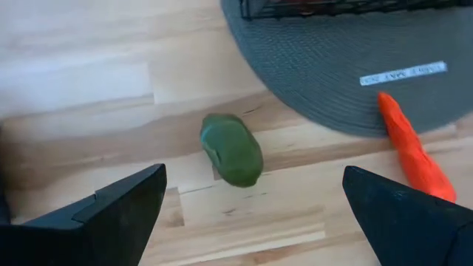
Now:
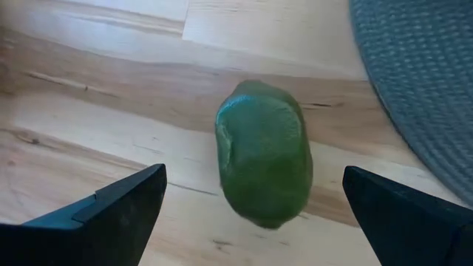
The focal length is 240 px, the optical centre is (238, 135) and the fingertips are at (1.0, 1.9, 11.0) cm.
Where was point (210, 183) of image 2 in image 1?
[209, 180]
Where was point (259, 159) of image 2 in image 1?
[232, 154]
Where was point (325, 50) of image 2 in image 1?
[239, 81]
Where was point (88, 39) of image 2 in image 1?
[90, 127]
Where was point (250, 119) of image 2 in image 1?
[220, 136]
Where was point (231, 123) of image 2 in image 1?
[211, 142]
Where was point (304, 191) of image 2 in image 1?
[260, 160]
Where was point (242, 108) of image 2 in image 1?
[213, 132]
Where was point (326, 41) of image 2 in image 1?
[237, 76]
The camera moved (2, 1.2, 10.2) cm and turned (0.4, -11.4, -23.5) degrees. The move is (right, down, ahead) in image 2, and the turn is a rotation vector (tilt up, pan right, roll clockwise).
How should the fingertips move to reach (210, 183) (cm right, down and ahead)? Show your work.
Match in image 1: (209, 180)
Lens distortion: small
Corrected for the turn = (209, 180) rotated by (-0.4, 11.4, 23.5) degrees = (240, 176)
Shift in x = 240 − 210 = 30 px
Pixels from centre = 240 − 238 = 2 px
Depth = (focal length × move right − pixels from centre × move ahead) ÷ shift = (240 × 2 − 2 × 10.2) ÷ 30 = (480 − 20.4) ÷ 30 = 459.6 ÷ 30 = 15.3 cm
Right of the camera = (x − centre x) × depth ÷ focal length = (210 − 238) × 15.3 ÷ 240 = -1.8 cm
Down from the camera = (y − centre y) × depth ÷ focal length = (183 − 135) × 15.3 ÷ 240 = 3.1 cm
From the fingertips = (right, down, depth) − fingertips = (-1.8, 3.1, 15.3) − (1.0, 1.9, 11.0) = (-2.8, 1.2, 4.3) cm
Between the fingers? no
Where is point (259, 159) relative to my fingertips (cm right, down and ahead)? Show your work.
Match in image 1: (232, 154)
Lens distortion: small
Corrected for the turn = (232, 154) rotated by (-0.4, 11.4, 23.5) degrees = (271, 162)
Shift in x = 271 − 259 = 12 px
Pixels from centre = 271 − 238 = 33 px
Depth = (focal length × move right − pixels from centre × move ahead) ÷ shift = (240 × 2 − 33 × 10.2) ÷ 12 = (480 − 336.6) ÷ 12 = 143.4 ÷ 12 = 12.0 cm
Right of the camera = (x − centre x) × depth ÷ focal length = (259 − 238) × 12.0 ÷ 240 = 1.1 cm
Down from the camera = (y − centre y) × depth ÷ focal length = (159 − 135) × 12.0 ÷ 240 = 1.2 cm
From the fingertips = (right, down, depth) − fingertips = (1.1, 1.2, 12.0) − (1.0, 1.9, 11.0) = (0.1, -0.7, 1.0) cm
Between the fingers? maybe
